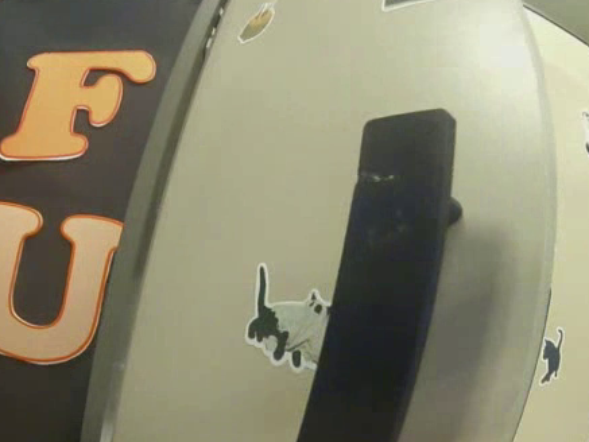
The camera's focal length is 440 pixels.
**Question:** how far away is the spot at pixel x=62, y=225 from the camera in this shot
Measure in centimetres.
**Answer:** It's about 67.5 cm away.

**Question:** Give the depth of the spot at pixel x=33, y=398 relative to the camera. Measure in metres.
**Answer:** Approximately 0.591 m.

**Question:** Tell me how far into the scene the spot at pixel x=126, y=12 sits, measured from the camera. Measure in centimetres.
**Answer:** Close to 87.1 cm.

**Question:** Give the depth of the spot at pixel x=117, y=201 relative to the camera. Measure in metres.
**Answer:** That's 0.717 m.

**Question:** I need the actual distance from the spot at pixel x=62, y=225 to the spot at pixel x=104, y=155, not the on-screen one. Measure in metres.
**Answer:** Looks like 0.167 m.

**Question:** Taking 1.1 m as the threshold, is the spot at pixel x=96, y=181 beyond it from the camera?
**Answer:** No.

